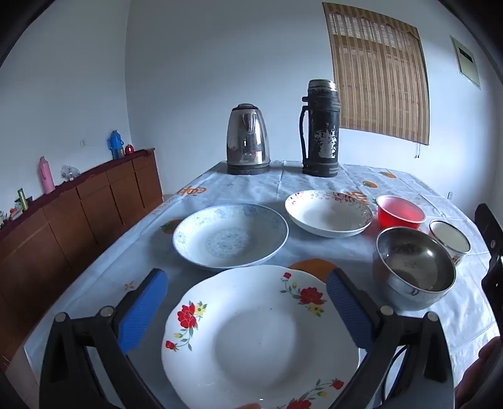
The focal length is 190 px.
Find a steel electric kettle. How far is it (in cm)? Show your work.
Location: (248, 143)
Endpoints: (226, 139), (268, 138)
Size in the image = sqrt((268 - 226)**2 + (139 - 138)**2) = 42 px
True size ~ 14.7 cm
Distance = focal length * true size / size in the image = 190 * 14.7 / 42 = 66.5 cm
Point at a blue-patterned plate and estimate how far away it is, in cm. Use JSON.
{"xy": [229, 238], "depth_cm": 31.4}
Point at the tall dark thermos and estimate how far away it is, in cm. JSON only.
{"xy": [320, 129], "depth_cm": 53.5}
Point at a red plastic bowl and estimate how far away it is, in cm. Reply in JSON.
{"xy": [399, 212], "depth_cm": 31.2}
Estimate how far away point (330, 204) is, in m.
0.404
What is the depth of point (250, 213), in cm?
35.2
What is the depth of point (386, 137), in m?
1.448
